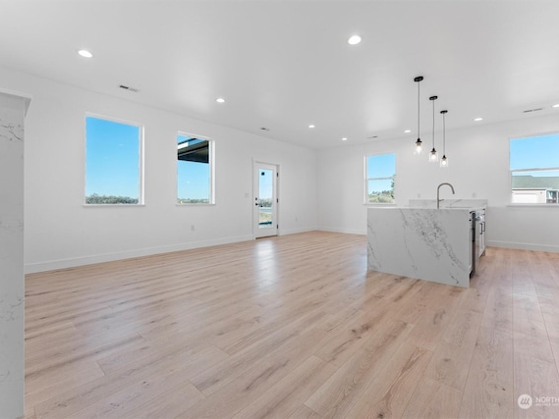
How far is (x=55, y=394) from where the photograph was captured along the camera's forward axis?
1384 millimetres

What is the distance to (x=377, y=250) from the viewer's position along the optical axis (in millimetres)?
3900

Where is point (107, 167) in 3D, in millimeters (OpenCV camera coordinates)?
(-3000, -736, 4612)

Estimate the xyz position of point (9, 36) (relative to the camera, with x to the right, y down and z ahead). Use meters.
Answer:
(-2.96, -1.89, 2.88)

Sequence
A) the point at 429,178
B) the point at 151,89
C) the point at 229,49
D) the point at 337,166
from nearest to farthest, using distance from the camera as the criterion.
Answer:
1. the point at 229,49
2. the point at 151,89
3. the point at 429,178
4. the point at 337,166

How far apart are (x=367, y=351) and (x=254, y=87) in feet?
12.7

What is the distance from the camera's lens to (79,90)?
418cm

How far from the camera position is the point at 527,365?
5.48ft

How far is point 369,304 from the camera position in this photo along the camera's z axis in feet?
8.67

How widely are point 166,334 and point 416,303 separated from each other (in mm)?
2327

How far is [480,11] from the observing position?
2490 mm

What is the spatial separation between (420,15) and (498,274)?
3.51 meters

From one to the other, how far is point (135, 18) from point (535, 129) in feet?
24.5

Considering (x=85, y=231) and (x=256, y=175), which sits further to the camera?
(x=256, y=175)

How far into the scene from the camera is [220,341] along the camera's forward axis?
1937 millimetres

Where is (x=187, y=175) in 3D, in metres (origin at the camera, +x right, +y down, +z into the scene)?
(-2.01, -0.75, 5.77)

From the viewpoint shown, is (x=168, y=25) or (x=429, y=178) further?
(x=429, y=178)

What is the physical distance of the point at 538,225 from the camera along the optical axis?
5695mm

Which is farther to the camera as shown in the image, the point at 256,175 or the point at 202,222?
the point at 256,175

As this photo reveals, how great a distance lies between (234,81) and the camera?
400 cm

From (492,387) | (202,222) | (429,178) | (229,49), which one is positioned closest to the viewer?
(492,387)

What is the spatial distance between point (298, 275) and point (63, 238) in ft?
11.9

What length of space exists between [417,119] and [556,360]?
5130mm
